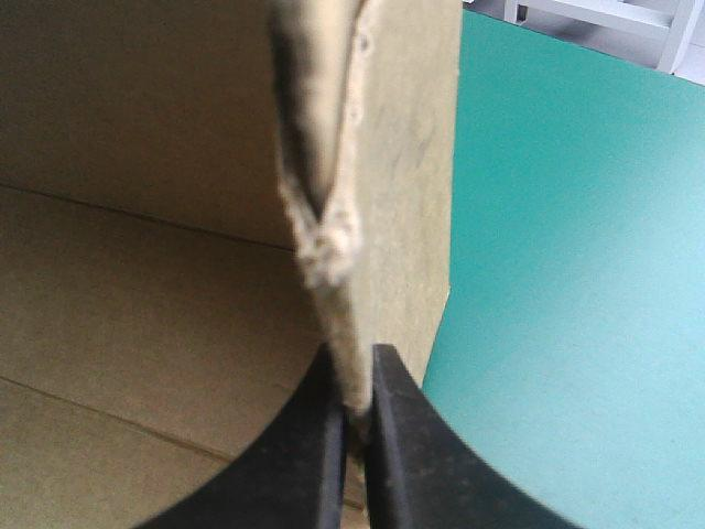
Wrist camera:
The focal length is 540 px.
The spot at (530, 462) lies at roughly 23.3 cm from the camera.
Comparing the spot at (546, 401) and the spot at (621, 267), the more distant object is the spot at (621, 267).
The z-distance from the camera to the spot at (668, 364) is 25.6 cm.
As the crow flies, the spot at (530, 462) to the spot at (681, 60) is 203.8 cm.
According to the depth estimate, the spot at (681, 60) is 184.5 cm from the camera.
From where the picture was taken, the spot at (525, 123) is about 39.2 cm away.
